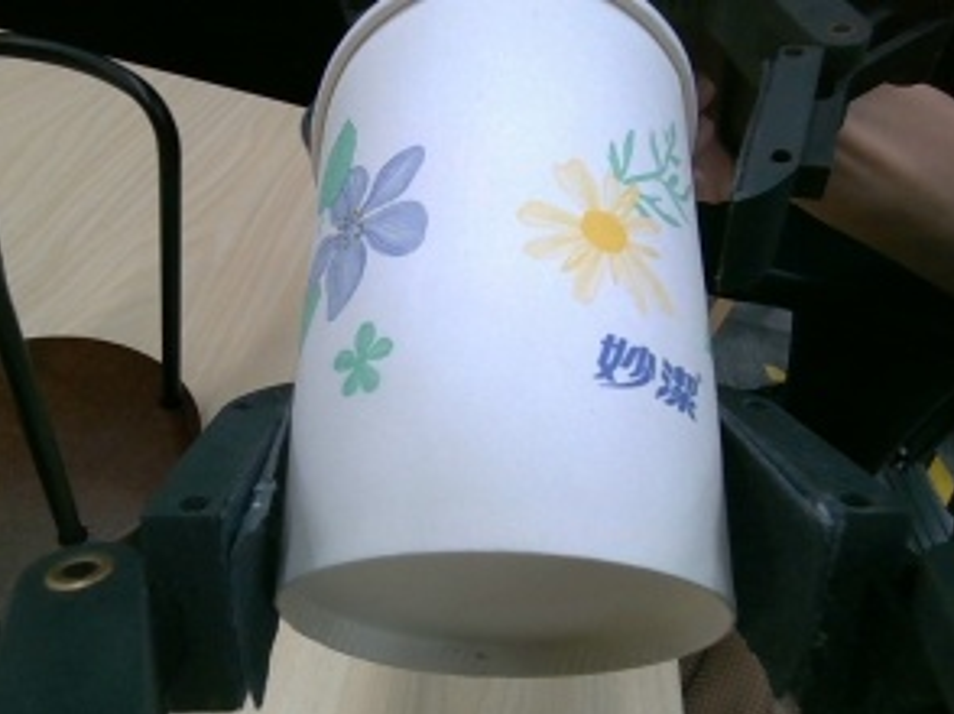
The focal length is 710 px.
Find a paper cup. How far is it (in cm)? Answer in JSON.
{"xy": [504, 550], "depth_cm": 6.2}
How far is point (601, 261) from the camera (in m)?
0.074
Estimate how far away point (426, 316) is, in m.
0.071
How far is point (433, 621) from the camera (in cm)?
8.2
